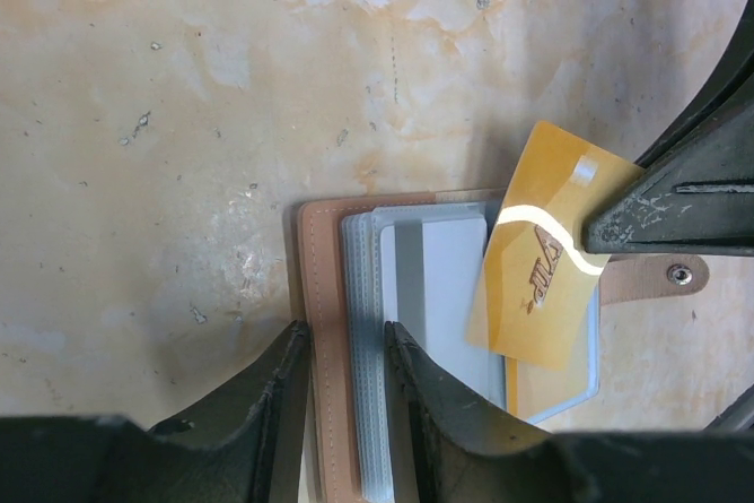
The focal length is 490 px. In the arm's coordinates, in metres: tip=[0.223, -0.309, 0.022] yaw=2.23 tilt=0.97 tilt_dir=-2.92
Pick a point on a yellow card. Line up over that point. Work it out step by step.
Yellow card: pixel (542, 274)
Spot straight below the gripper: (344, 334)
Offset right in the image ≈ 0.083 m
Offset up in the image ≈ 0.018 m
Image right, in the arm's axes = (cos(yaw), sin(yaw)) = (cos(2.23), sin(2.23)) = (-0.612, 0.790)
Image up, in the arm's axes = (-sin(yaw), cos(yaw)) = (-0.790, -0.612)
Move = offset right × image right + offset up × image up = 0.083 × (-0.612, 0.790) + 0.018 × (-0.790, -0.612) = (-0.065, 0.055) m
Target = tip + move = (0.223, -0.309) + (-0.065, 0.055) = (0.158, -0.254) m
Distance to move = √((-0.065)² + 0.055²) = 0.085 m
Lined up already (within 0.02 m)? 0.085 ≥ 0.02, so no
